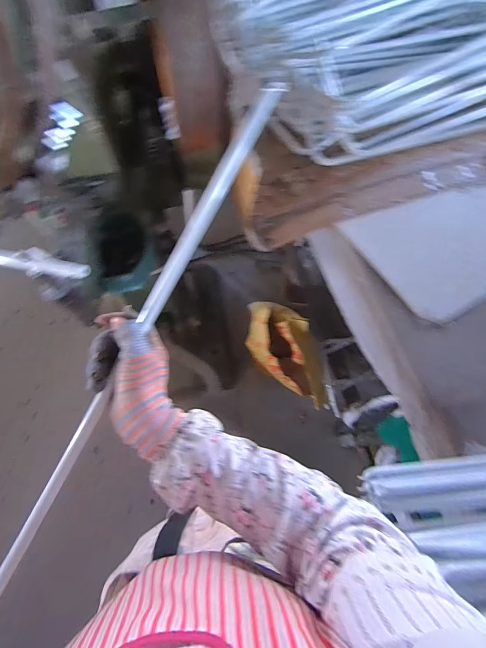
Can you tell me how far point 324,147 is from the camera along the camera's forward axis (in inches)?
28.31

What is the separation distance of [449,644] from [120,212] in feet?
2.14

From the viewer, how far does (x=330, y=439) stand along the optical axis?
1208 millimetres

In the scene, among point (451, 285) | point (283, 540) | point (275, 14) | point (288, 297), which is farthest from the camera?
point (288, 297)

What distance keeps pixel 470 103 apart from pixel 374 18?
0.30 meters

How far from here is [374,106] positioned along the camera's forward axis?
2.287 feet

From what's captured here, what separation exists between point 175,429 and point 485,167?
0.84m

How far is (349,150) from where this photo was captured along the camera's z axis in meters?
0.72

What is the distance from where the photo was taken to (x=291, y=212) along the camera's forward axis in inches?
28.00

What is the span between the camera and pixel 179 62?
0.45 m

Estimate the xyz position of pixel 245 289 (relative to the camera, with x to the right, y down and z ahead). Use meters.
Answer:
(0.004, -0.154, 1.464)

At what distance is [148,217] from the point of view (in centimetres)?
75.6

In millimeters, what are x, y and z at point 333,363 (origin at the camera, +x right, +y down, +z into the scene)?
(283, 120, 1103)

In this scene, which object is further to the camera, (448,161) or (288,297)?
(288,297)

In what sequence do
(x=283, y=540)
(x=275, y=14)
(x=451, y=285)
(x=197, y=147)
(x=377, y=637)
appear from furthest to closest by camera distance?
(x=275, y=14) > (x=451, y=285) > (x=197, y=147) > (x=283, y=540) > (x=377, y=637)

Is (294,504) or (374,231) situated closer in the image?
(294,504)

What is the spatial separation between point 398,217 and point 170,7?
0.52m

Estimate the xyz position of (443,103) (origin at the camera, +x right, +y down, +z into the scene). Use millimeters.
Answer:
(440, -491, 749)

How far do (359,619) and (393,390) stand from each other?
0.53 metres

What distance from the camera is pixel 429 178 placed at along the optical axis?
2.358ft

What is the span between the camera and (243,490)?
0.30 meters

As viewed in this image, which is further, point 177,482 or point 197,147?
point 197,147

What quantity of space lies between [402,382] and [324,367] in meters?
0.47
